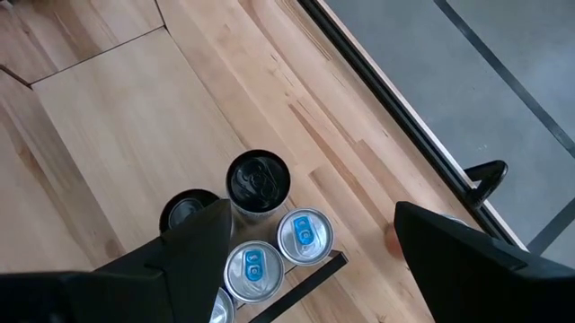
The black-topped can at pixel (258, 180) sits on which side of the fingers, left or right?
Answer:
left
Tell me whether the jaws would still fall short of the black-topped can at pixel (258, 180) once pushed 70 millimeters along their axis.
Answer:
yes
